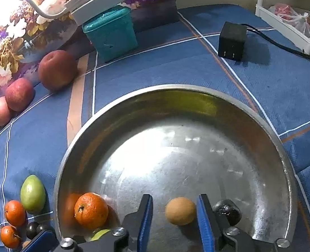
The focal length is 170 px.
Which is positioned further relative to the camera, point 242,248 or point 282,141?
point 282,141

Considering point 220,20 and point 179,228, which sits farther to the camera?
point 220,20

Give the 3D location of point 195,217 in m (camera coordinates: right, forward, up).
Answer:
(0.033, 0.126, -0.076)

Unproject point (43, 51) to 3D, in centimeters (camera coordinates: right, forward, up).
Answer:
(-25.1, 30.3, 17.7)

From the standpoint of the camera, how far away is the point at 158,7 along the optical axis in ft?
0.99

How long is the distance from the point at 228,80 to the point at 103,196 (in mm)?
212

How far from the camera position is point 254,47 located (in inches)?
9.55

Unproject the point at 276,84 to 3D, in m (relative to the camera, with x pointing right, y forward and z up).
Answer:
(0.166, 0.194, 0.066)

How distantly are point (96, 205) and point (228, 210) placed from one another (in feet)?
0.39

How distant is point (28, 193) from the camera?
0.529ft

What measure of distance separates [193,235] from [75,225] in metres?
0.12

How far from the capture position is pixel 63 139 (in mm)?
219

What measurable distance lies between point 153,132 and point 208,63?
0.13 metres

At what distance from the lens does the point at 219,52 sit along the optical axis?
0.769 ft

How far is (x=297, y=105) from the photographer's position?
0.17 meters

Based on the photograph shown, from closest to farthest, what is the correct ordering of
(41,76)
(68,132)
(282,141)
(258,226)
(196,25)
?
1. (258,226)
2. (282,141)
3. (68,132)
4. (41,76)
5. (196,25)

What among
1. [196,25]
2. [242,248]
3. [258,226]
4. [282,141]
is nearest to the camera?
[242,248]

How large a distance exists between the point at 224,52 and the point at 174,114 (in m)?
0.13

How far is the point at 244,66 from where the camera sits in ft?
0.73

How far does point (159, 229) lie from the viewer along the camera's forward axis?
0.14 meters

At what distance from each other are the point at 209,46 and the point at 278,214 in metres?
0.26

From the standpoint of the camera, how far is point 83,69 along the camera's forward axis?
1.009 feet
